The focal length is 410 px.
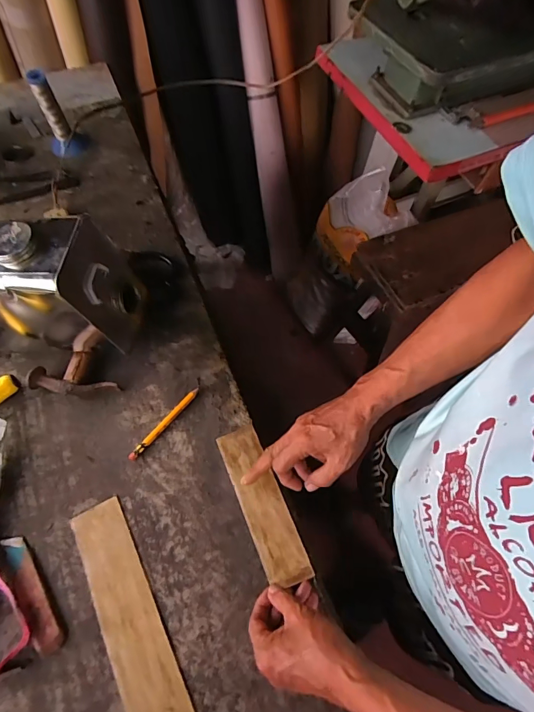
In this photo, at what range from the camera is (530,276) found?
1.204ft

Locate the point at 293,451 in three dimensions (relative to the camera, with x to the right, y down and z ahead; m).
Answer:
(0.029, 0.106, 0.452)

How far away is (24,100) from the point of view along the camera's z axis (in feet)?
2.920

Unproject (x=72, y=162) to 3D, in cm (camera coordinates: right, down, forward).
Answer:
(-36.7, -36.6, 76.6)

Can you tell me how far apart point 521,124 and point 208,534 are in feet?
3.511

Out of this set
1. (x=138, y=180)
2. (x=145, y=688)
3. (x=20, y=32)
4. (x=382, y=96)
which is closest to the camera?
(x=145, y=688)

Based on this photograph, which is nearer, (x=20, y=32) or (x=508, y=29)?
(x=508, y=29)

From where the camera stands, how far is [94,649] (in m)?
0.439

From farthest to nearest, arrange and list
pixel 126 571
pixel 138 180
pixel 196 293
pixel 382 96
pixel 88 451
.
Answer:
pixel 382 96 > pixel 138 180 > pixel 196 293 > pixel 88 451 > pixel 126 571

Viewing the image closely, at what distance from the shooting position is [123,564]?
0.473 metres

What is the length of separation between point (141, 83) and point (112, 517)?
1550mm

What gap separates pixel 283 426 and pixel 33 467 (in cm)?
71.5

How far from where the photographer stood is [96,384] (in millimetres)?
550

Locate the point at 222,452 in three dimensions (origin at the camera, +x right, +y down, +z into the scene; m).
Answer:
(-0.057, 0.125, 0.525)

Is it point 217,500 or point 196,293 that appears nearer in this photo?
point 217,500

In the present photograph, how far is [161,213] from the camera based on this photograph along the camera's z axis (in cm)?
71.2

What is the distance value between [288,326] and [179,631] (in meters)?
1.200

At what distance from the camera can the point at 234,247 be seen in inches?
67.34

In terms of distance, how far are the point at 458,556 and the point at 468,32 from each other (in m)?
0.909

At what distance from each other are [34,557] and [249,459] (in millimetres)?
276

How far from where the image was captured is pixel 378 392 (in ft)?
1.420

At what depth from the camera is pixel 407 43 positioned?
0.801m

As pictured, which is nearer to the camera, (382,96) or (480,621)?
(480,621)
